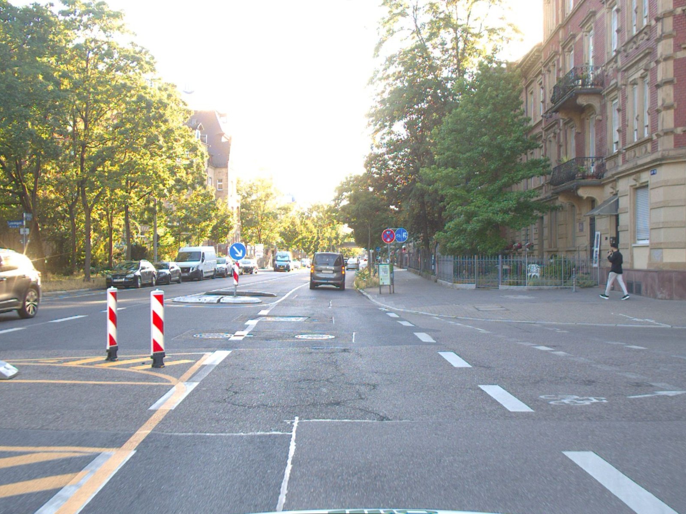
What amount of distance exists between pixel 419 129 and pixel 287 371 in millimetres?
38120

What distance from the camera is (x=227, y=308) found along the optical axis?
69.1 feet

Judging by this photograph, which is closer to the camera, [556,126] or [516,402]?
[516,402]

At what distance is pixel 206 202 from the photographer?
57047 mm

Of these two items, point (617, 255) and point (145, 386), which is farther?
point (617, 255)

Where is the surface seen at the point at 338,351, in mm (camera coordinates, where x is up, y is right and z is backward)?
(-1506, -69, -11583)

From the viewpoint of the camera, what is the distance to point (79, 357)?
10.4m

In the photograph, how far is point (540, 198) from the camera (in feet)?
124

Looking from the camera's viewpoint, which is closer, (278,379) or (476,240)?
(278,379)

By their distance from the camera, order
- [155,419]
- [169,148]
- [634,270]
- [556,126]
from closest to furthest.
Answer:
[155,419] < [634,270] < [556,126] < [169,148]

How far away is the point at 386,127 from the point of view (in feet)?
149

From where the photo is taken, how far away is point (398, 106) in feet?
134

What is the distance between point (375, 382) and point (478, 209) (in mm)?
24886

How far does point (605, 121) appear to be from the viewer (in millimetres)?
28123

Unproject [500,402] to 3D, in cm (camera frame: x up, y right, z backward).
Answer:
(-148, 169, -741)

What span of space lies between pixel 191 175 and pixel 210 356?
112 ft

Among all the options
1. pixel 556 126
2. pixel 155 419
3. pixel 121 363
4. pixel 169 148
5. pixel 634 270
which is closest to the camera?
pixel 155 419

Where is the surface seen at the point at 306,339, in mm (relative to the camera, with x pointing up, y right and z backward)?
(-1482, -693, -13151)

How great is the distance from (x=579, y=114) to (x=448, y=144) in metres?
6.04

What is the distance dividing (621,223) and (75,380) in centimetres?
2224

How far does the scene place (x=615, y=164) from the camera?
2696 centimetres

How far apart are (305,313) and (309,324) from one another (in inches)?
135

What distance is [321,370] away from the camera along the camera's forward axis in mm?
9393
